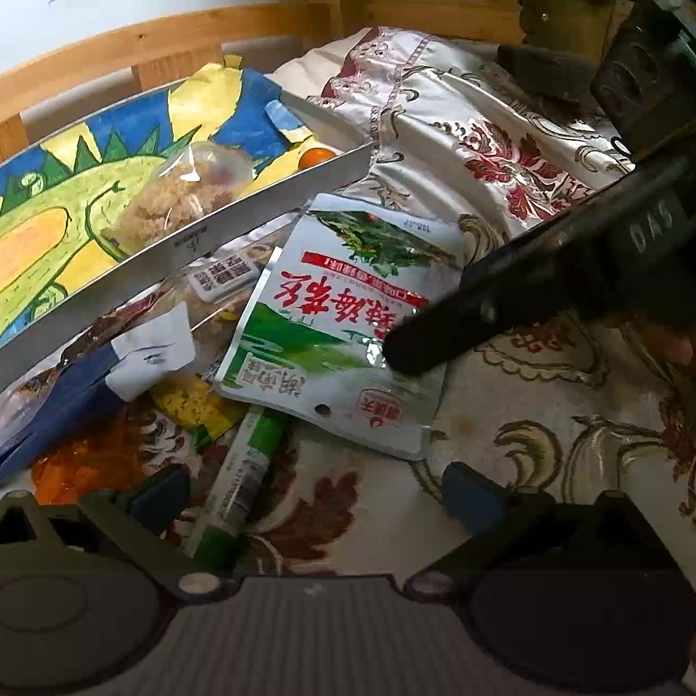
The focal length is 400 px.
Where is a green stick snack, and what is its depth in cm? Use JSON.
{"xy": [210, 544], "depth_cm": 13.4}
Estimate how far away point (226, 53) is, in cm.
37.9
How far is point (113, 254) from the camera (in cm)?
25.2
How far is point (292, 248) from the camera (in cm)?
19.5
